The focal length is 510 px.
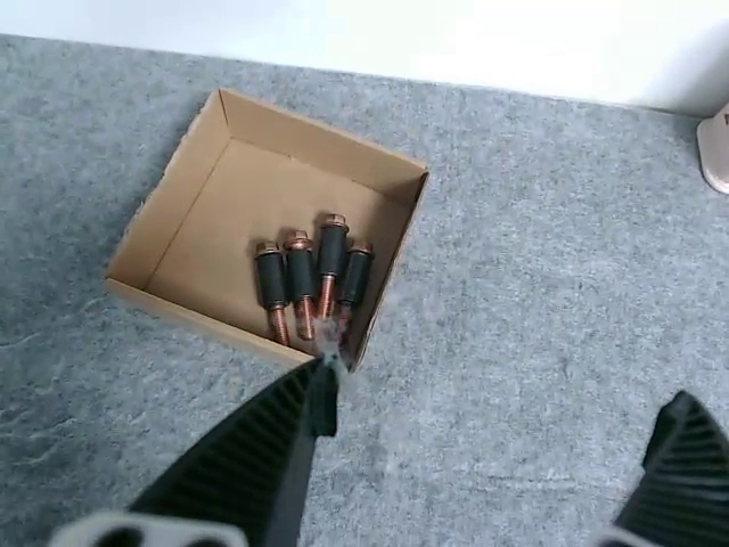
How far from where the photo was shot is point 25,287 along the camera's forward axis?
335 millimetres

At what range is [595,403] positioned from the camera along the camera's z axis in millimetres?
346

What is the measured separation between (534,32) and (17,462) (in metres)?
0.436

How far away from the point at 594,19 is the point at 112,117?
353mm

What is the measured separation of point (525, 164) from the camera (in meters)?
0.409

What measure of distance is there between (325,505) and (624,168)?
0.340 meters

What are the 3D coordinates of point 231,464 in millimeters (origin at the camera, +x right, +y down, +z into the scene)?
(-25, 33, 90)

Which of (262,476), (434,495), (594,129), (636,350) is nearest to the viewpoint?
(262,476)

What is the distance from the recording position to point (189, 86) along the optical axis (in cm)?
40.2

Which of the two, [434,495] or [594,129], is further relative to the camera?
[594,129]

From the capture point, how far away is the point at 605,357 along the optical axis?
0.359 metres

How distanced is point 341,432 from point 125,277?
0.541ft

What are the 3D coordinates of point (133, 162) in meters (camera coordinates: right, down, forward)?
(-0.176, -0.081, 0.374)

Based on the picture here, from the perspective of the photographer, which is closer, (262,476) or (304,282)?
(262,476)

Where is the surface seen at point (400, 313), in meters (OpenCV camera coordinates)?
(0.016, 0.028, 0.356)

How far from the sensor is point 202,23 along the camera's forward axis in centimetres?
37.7

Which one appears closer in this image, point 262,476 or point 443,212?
point 262,476

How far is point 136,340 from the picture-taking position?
0.331m

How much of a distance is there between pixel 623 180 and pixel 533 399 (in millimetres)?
196

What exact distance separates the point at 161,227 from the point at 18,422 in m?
0.144

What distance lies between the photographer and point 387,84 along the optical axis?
16.68 inches

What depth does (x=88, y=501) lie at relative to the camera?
297 millimetres

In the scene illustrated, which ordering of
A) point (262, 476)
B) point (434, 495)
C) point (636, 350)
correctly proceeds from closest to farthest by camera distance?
point (262, 476)
point (434, 495)
point (636, 350)
